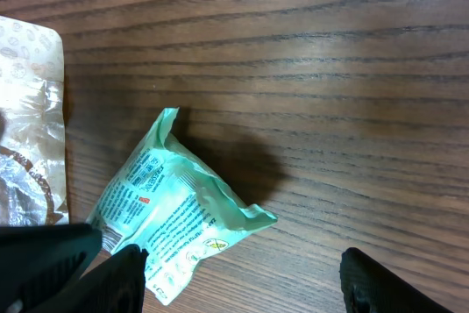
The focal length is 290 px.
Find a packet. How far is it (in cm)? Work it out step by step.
Position in the image: (168, 209)
Endpoints: (125, 162), (210, 255)
Span in pixels = sqrt((210 - 125)^2 + (255 - 162)^2) = 126 px
True span: about 6.2 cm
Distance = focal length * true span / span in pixels = 290 * 6.2 / 126 = 14.3 cm
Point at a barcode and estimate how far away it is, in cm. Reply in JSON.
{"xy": [112, 237], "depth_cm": 17.6}
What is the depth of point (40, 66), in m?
0.158
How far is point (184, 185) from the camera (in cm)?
12.7
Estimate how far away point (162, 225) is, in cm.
14.9
